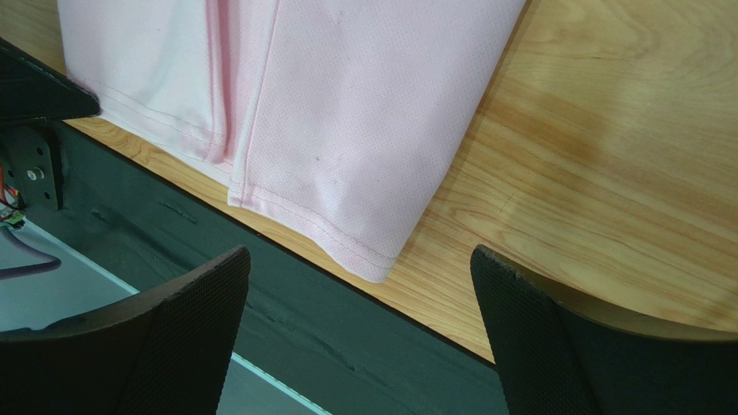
Between the surface at (318, 177) and the surface at (706, 37), the one closer to the camera is the surface at (706, 37).
The camera is separated from the surface at (548, 59) by 14.1 centimeters.
Relative to the camera, the surface at (159, 397) sits at a depth of 8.3 centimeters.
A straight line from the surface at (159, 397) to the surface at (318, 177) would be 13.6 centimeters long.
The depth of the surface at (278, 169) is 21.1 centimeters.
